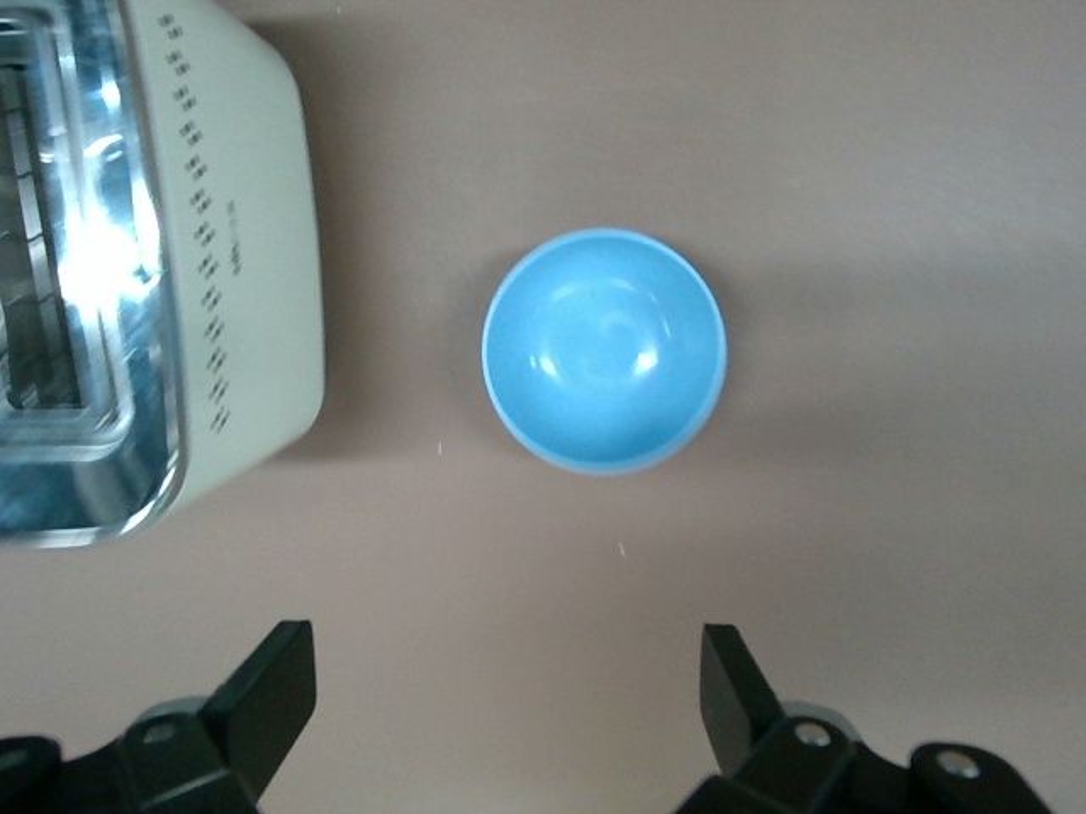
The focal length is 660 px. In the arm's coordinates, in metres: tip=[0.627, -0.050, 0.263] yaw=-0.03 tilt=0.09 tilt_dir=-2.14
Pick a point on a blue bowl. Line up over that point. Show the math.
Blue bowl: pixel (604, 346)
Going straight down, the gripper lands at: (548, 457)
Offset right in the image: about 0.034 m
Offset up in the image: about 0.063 m
Image right, in the arm's axes = (cos(yaw), sin(yaw)) = (cos(-0.03), sin(-0.03)) = (1.000, -0.030)
Image up, in the arm's axes = (-sin(yaw), cos(yaw)) = (0.030, 1.000)
Move = offset right * image right + offset up * image up = 0.034 * (1.000, -0.030) + 0.063 * (0.030, 1.000) = (0.036, 0.062) m
Target = tip + move = (0.627, -0.050) + (0.036, 0.062) = (0.663, 0.012) m
Length of the move = sqrt(0.036^2 + 0.062^2) = 0.072 m
Lined up before moving (within 0.02 m)? 0.072 >= 0.02, so no
